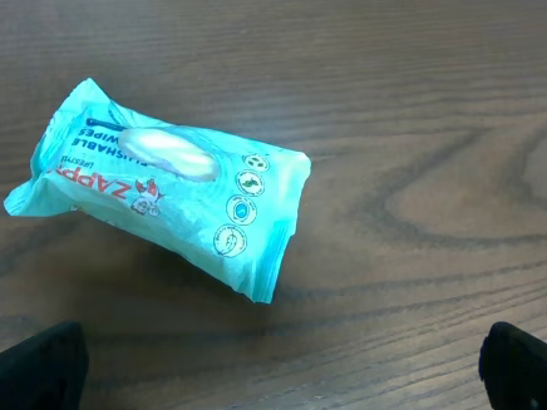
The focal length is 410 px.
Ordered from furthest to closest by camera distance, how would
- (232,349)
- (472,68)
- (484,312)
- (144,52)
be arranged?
(472,68)
(144,52)
(484,312)
(232,349)

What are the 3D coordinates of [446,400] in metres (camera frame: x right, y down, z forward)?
(0.083, 0.095, 0.195)

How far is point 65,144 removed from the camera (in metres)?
0.16

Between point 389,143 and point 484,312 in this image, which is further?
point 389,143

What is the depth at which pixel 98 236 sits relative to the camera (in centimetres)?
19.7

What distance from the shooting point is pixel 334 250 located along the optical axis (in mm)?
214

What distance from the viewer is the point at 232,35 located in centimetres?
25.5

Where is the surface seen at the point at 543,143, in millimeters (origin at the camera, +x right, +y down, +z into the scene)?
(179, -41, 264)

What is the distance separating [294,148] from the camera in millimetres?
232

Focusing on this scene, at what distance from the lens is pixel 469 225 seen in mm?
232

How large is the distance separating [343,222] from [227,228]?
0.261 feet

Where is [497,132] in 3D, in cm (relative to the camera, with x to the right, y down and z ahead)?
(14.6, -4.7, 26.1)

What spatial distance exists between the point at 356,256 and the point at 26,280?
0.519 feet

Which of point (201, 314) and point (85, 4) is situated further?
point (85, 4)

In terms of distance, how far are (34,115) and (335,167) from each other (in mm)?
164

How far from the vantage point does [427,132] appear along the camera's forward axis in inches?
9.91

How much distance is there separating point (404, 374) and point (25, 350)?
6.73 inches

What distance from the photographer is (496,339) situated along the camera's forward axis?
87 mm

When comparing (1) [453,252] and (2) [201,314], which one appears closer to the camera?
(2) [201,314]

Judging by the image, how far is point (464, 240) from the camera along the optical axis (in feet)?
0.75

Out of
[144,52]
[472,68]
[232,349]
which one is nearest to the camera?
[232,349]

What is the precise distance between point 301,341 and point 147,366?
0.07 metres

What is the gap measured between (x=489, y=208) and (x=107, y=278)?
214 millimetres
